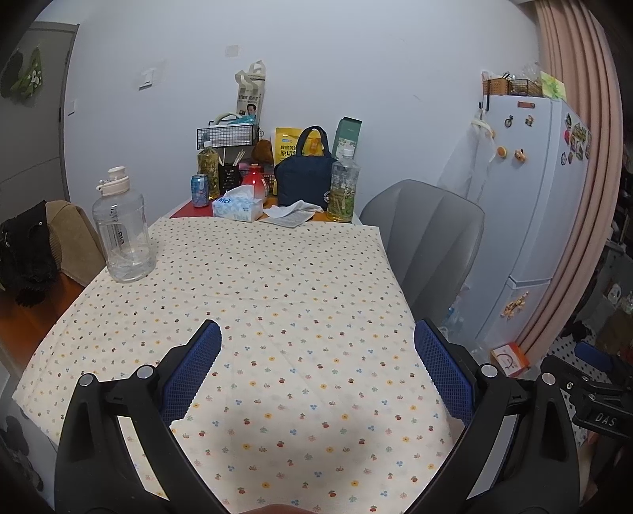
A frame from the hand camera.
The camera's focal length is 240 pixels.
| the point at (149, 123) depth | 911 millimeters |
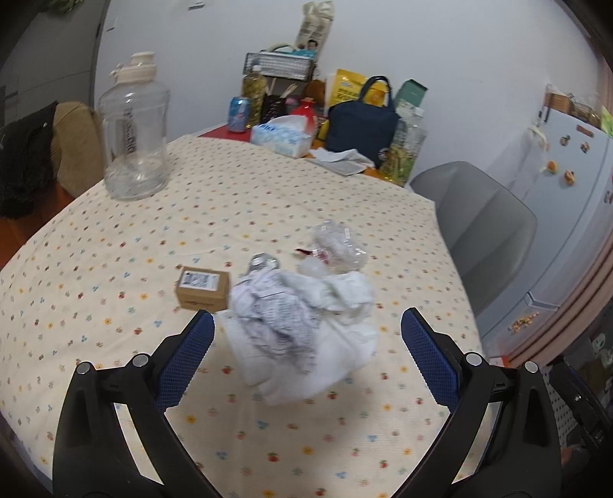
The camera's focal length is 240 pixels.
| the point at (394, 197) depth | 527 millimeters |
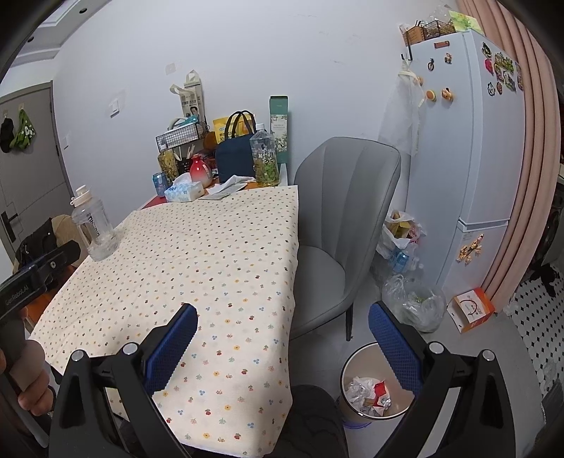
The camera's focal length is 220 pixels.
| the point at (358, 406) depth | 553 millimeters |
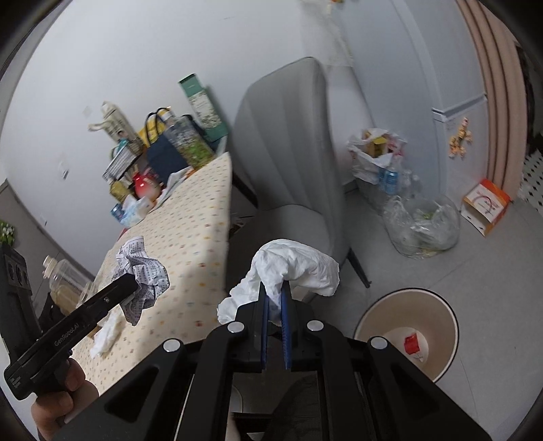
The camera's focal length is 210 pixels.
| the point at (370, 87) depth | 751 millimeters |
